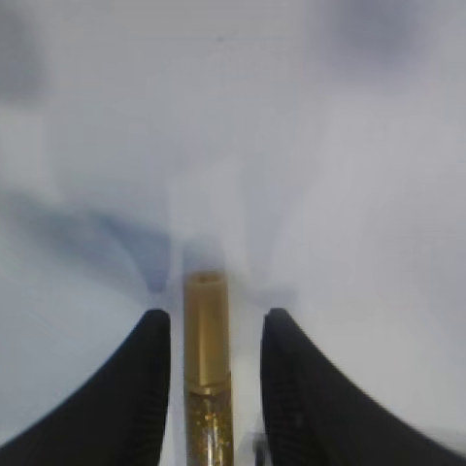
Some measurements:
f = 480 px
Measured sideways from the fingers, the position of the gold glue tube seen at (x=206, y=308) is 0.3 centimetres left.
The fingertips would draw even with the gold glue tube after a forward move of 1.2 centimetres.
